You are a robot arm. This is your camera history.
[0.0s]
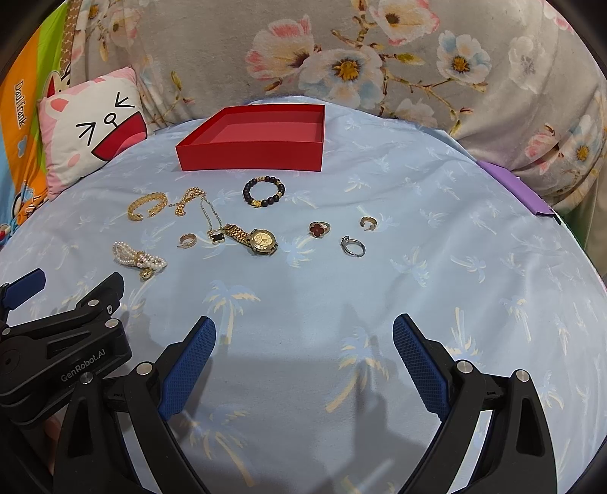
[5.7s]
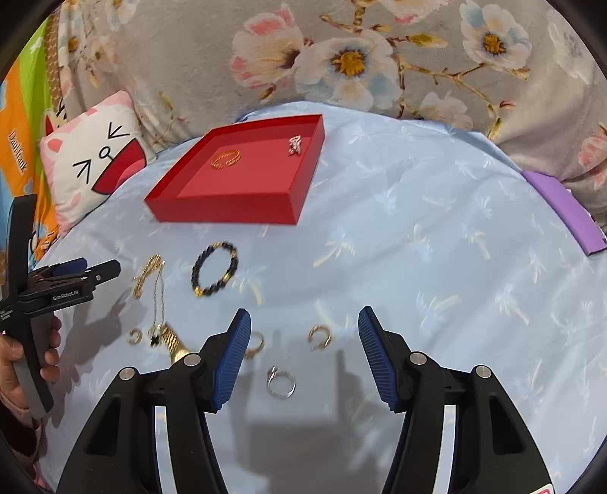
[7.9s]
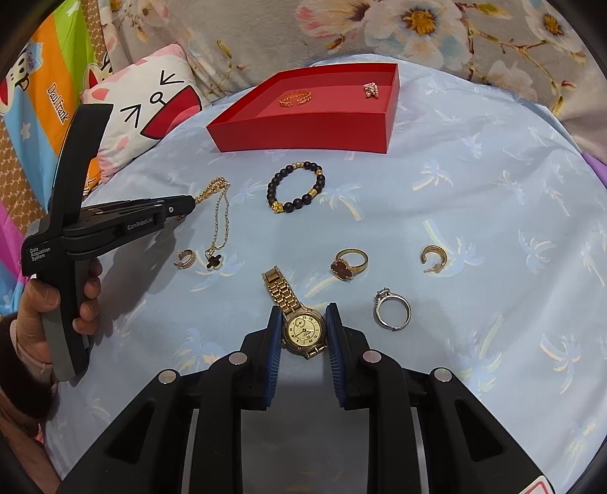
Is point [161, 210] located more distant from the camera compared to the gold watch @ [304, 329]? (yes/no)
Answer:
yes
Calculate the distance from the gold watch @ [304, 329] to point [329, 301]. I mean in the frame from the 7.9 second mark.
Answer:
2.6 cm
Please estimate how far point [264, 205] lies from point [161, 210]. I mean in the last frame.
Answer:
9.0 cm
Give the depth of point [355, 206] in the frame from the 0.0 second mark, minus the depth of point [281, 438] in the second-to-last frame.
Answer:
14.7 cm
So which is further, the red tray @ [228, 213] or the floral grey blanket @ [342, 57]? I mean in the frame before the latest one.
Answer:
the floral grey blanket
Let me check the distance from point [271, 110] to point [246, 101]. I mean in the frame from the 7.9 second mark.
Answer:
5.1 cm
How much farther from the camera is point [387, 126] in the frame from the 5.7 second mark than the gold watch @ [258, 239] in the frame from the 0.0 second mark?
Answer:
17.9 cm
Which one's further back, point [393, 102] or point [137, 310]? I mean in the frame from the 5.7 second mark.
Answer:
point [393, 102]
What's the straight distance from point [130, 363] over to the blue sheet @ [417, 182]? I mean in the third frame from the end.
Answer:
41.8 cm
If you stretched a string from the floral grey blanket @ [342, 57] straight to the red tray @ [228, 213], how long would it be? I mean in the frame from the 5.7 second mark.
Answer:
37.7 cm
